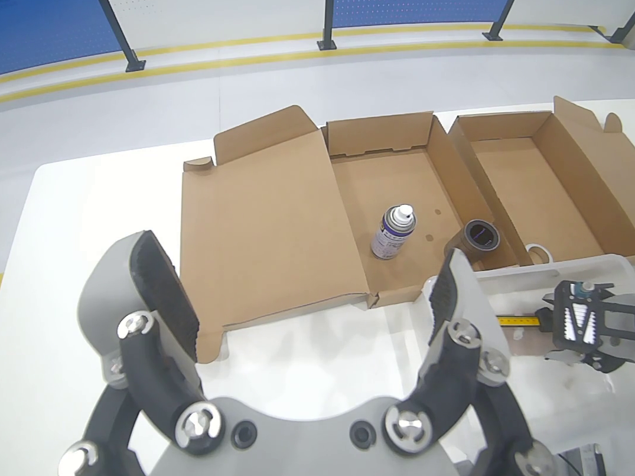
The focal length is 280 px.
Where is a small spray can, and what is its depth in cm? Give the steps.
Position in the image: (399, 221)
Edge pixels: (380, 224), (406, 238)
Size in the image = √((406 − 380)² + (238 − 224)²) = 30 px
Physical size ≈ 3.9 cm
Distance = focal length × physical size / size in the image = 280 × 3.9 / 30 = 36.4 cm
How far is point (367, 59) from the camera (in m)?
2.047
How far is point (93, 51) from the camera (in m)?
1.959
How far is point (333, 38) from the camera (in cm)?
218.2
